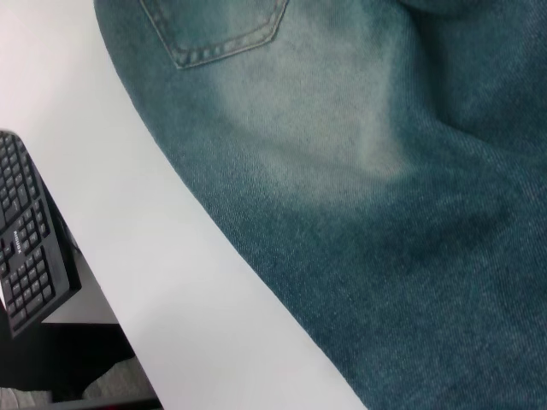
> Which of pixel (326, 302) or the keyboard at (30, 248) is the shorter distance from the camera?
pixel (326, 302)
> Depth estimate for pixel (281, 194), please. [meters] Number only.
0.262
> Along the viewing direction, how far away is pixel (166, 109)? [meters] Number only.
0.319
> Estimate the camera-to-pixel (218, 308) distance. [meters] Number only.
0.279
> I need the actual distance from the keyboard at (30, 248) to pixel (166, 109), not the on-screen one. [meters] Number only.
0.469
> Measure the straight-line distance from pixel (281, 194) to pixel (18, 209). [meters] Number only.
0.585
